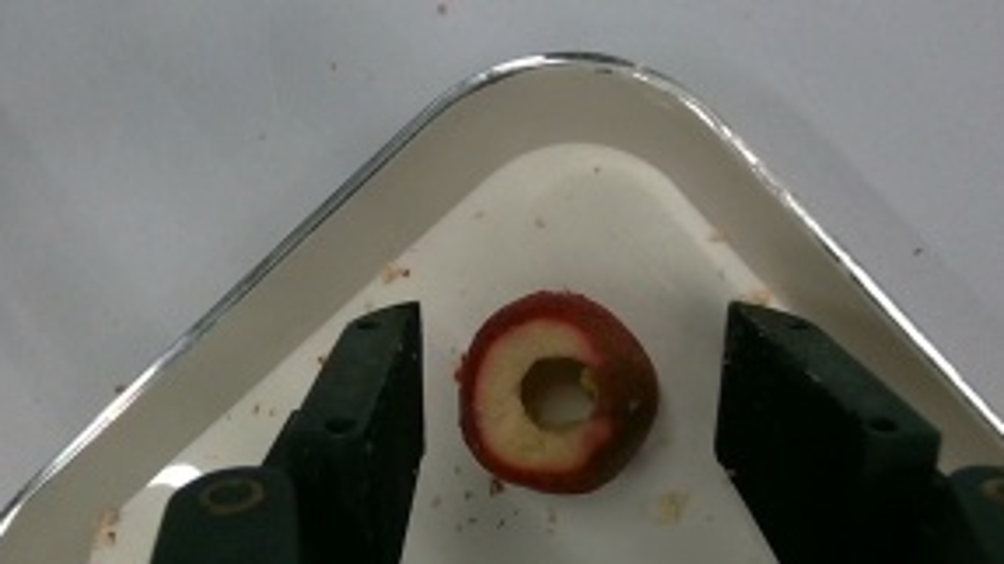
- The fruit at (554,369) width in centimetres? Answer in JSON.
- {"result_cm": 2.7}
